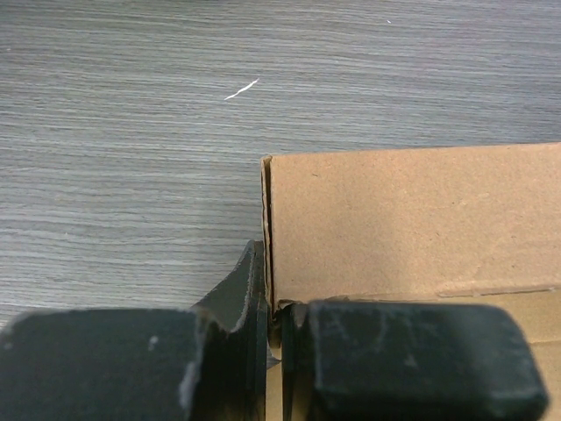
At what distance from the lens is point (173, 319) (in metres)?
0.034

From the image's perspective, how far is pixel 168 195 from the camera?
0.195 meters

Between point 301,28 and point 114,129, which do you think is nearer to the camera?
point 114,129

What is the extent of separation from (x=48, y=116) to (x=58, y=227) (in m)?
0.073

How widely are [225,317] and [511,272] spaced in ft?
0.228

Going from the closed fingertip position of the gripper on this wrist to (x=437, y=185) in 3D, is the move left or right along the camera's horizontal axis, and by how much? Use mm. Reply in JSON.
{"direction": "right", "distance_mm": 47}

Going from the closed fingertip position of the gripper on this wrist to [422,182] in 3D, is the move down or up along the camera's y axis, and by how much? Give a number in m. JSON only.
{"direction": "up", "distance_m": 0.026}

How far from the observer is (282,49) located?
225 millimetres

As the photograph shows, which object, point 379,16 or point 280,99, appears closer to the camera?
point 280,99

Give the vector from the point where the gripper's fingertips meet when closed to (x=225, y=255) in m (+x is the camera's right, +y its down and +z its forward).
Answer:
(-0.026, 0.005, 0.036)

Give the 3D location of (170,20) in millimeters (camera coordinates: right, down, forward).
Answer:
(-75, -130, 231)

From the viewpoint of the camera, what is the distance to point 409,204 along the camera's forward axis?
3.65 inches

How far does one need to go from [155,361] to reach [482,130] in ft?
0.762

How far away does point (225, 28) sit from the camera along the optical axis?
22.9 cm

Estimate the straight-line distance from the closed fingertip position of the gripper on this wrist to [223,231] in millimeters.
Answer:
49

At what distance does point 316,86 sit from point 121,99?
0.399 feet

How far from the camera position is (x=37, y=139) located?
20.4cm

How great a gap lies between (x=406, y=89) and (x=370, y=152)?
140 millimetres

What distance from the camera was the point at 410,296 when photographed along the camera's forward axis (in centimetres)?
8.2

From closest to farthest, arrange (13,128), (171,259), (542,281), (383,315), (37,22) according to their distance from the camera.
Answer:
(383,315)
(542,281)
(171,259)
(13,128)
(37,22)

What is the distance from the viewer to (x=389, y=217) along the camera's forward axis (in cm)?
9.1

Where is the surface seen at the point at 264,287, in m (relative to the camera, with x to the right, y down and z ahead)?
(-0.005, 0.021, 0.098)

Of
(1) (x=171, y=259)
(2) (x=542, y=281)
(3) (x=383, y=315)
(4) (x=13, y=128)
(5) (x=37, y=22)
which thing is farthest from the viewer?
(5) (x=37, y=22)

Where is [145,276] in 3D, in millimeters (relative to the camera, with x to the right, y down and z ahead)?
(-71, 34, 181)

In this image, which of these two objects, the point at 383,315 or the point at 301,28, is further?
the point at 301,28

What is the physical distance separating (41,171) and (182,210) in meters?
0.088

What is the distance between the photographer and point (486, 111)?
21.3 centimetres
